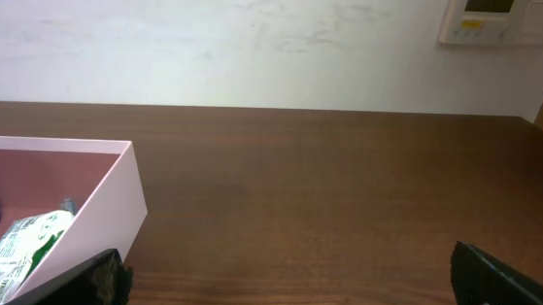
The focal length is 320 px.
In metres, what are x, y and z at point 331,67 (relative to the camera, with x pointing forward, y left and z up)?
(0.591, -0.114, 0.160)

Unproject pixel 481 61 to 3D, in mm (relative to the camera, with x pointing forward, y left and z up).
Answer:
(591, -401, 174)

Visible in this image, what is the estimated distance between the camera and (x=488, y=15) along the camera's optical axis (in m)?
0.53

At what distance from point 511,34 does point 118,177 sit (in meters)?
0.67

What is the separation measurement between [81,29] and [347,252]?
562 mm

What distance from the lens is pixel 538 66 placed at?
0.60 meters

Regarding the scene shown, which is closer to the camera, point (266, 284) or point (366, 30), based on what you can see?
point (266, 284)

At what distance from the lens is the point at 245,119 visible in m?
0.58

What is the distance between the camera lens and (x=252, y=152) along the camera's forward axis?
0.48m

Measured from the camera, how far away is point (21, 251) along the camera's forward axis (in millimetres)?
243

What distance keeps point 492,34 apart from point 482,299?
0.64m

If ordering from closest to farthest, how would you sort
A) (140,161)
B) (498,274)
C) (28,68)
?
(498,274), (140,161), (28,68)

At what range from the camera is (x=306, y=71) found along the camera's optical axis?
23.35 inches

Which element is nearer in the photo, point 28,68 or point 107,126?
point 107,126

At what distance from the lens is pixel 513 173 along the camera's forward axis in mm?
459

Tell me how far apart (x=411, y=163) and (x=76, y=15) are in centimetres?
60.0

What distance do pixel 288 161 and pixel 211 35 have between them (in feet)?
0.89

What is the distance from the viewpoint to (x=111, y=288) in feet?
0.28

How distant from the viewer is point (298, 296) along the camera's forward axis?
27.3 cm

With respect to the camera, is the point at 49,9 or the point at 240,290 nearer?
the point at 240,290

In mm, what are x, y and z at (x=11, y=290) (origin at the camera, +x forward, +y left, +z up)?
(216, 178, -95)

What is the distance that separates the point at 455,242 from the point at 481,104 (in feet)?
1.41

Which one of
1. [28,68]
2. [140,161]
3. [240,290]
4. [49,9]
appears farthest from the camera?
[28,68]
